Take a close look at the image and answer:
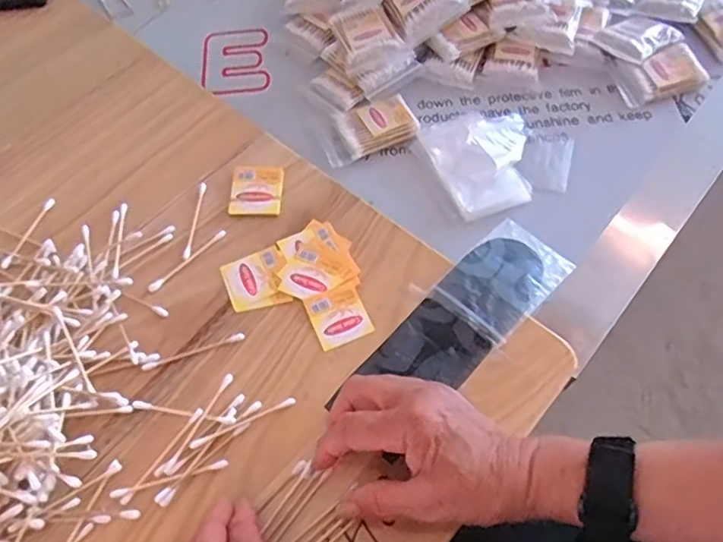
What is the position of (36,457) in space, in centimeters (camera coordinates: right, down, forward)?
(-19.1, 11.0, 35.6)

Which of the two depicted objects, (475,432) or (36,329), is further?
(36,329)

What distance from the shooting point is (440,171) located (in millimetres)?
557

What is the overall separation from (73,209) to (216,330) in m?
0.163

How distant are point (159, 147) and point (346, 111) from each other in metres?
0.180

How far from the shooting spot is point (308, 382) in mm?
415

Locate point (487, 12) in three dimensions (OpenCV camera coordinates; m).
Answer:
(0.129, -0.264, 0.616)

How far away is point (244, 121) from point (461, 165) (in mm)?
200

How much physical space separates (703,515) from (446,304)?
0.669 ft

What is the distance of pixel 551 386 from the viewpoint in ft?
1.345

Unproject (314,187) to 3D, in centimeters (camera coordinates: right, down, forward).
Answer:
(-3.9, -6.8, 49.3)

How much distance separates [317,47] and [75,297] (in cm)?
35.0

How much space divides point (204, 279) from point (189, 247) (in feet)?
0.103

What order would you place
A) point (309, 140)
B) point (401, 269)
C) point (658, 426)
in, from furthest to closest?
point (658, 426)
point (309, 140)
point (401, 269)

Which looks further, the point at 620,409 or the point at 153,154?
the point at 620,409

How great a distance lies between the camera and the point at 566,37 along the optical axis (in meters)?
0.607

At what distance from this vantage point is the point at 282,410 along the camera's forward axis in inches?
15.87

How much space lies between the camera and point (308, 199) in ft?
1.600

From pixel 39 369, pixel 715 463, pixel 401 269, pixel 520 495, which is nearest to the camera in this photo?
pixel 715 463

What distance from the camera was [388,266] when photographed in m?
0.456

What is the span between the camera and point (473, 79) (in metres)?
0.611

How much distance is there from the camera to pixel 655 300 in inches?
39.76

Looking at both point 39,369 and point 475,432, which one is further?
point 39,369
